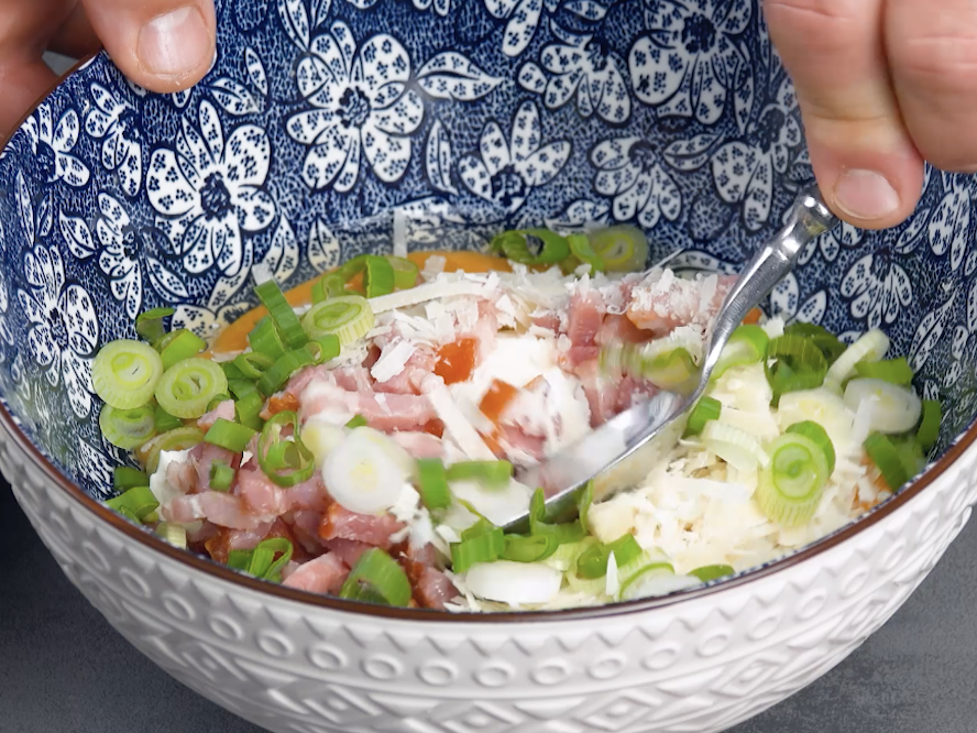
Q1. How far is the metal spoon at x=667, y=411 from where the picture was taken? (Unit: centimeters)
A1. Around 38.1 cm

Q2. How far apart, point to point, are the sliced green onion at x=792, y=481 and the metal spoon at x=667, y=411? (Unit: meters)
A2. Around 0.033 m

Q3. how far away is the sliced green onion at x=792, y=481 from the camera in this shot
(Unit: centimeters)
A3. Around 35.9 cm

